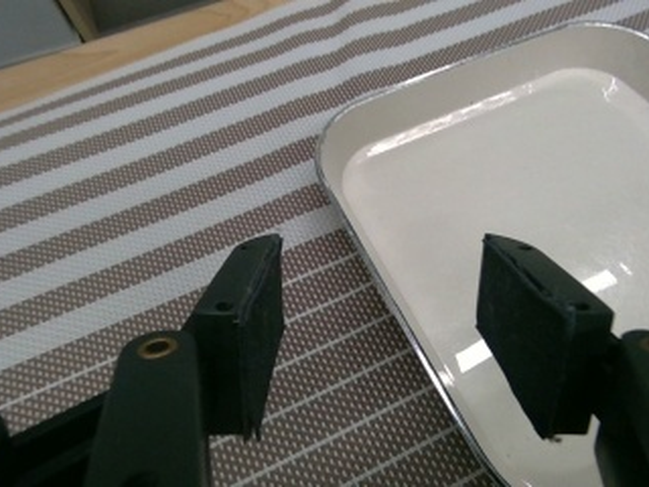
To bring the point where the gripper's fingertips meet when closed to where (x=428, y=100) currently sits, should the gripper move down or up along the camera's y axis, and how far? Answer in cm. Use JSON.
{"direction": "up", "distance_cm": 6.6}

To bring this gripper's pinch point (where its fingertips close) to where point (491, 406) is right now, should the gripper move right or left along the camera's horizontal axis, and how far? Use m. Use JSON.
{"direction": "right", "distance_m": 0.035}

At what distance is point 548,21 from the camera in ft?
0.691

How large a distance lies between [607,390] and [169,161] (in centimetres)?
16.9

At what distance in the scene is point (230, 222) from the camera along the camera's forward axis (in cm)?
16.6

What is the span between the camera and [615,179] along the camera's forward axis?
0.161 metres

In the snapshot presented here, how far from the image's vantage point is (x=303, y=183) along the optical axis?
0.172 m

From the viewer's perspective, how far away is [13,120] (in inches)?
8.33

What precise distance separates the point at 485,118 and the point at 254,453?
0.499ft

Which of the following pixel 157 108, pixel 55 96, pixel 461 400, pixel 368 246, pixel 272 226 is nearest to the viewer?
pixel 461 400

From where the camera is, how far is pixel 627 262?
144 mm

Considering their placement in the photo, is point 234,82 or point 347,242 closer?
point 347,242

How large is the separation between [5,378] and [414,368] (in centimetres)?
13.0

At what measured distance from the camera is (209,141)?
0.187 meters

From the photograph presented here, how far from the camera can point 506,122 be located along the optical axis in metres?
0.179

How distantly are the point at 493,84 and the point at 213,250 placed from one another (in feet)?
0.441

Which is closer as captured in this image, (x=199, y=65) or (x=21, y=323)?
(x=21, y=323)

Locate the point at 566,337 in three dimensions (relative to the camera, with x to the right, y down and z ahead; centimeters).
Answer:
(3.7, 1.4, 6.6)

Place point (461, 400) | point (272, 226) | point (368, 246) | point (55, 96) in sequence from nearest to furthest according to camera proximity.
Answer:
point (461, 400)
point (368, 246)
point (272, 226)
point (55, 96)

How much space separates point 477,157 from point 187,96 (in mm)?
131

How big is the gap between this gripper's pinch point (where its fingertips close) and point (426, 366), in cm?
3.1

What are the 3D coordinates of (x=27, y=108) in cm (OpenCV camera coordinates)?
(-14.7, -6.7, 22.0)

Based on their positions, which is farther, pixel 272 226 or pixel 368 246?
pixel 272 226

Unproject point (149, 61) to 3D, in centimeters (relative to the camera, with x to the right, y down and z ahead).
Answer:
(-9.1, -9.4, 23.0)

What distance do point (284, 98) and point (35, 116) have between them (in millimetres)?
119

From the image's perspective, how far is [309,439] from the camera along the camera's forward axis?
126 mm

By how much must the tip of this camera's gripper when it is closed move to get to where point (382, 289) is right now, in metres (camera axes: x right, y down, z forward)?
(0.004, 0.006, 0.015)
